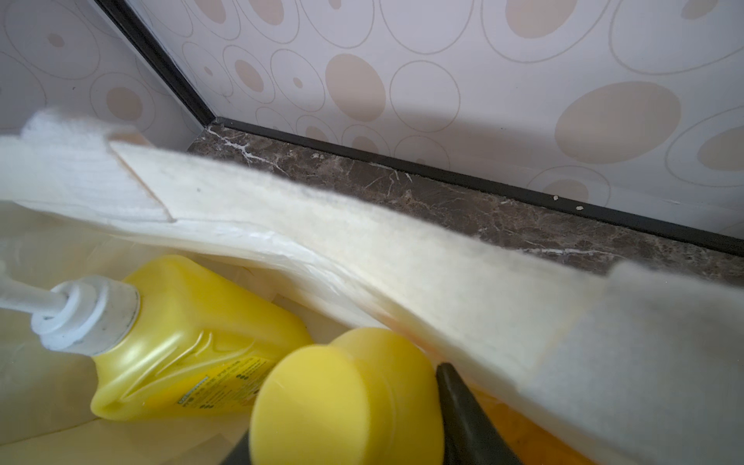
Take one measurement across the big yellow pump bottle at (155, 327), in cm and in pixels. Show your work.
Physical size ≈ 10.6 cm
Edges: (150, 262), (164, 416)
Size in the image = √((164 − 150)² + (416 − 262)²) = 155 px
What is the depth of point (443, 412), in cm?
7.0
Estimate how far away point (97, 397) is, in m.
0.147
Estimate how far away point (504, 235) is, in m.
0.361
